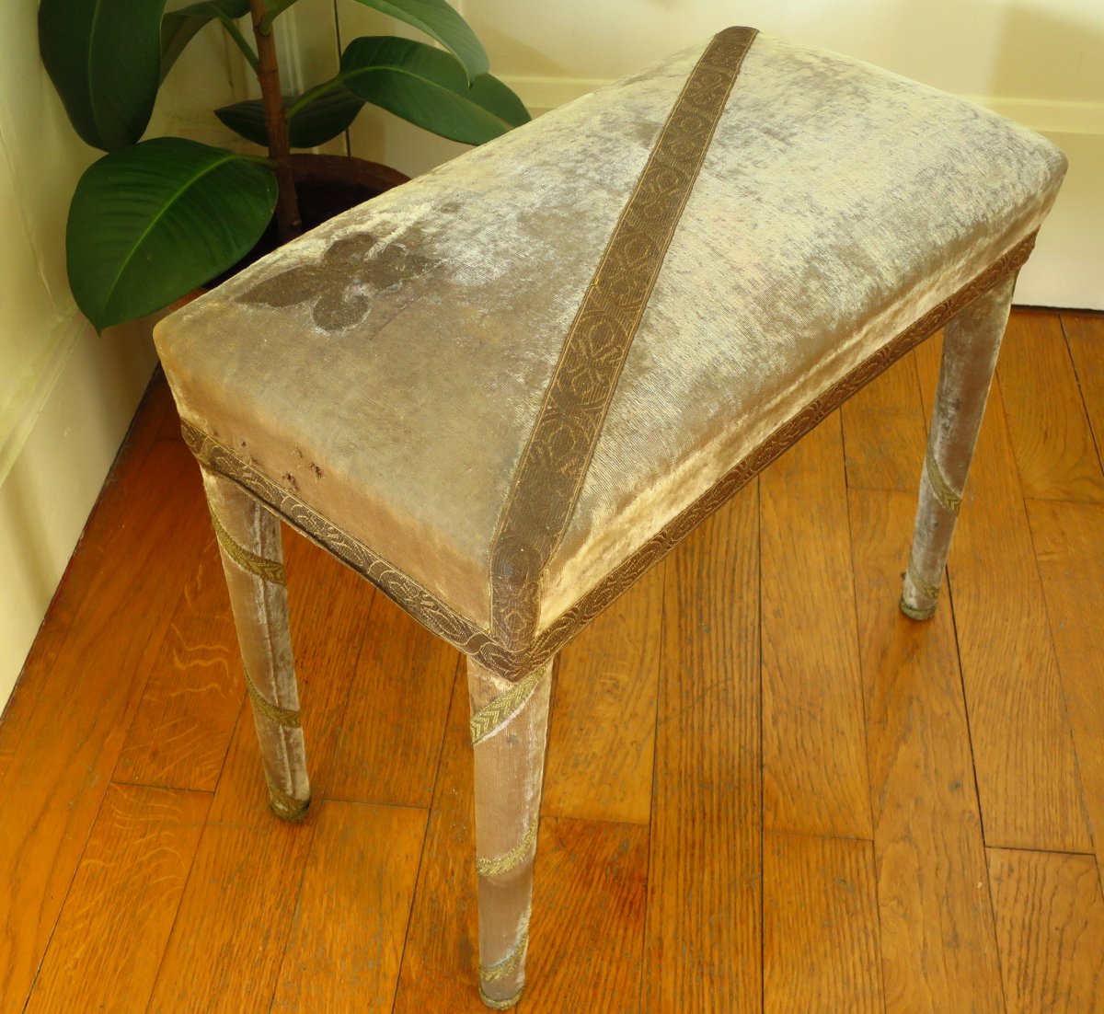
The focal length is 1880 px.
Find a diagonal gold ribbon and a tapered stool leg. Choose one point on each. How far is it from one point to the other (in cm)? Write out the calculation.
Diagonal gold ribbon: pixel (601, 346), depth ≈ 112.4 cm
Tapered stool leg: pixel (263, 638), depth ≈ 132.1 cm
Difference in the image plane ≈ 29.9 cm
Depth difference = 132.1 - 112.4 = 19.7 cm
Total distance = sqrt(difference in the image plane^2 + depth difference^2) = sqrt(29.9^2 + 19.7^2) = 35.8 cm
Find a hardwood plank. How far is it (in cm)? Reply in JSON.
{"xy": [1009, 656], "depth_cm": 162.7}
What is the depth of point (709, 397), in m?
1.13
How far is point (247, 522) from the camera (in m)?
1.25
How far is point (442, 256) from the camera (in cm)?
118.2
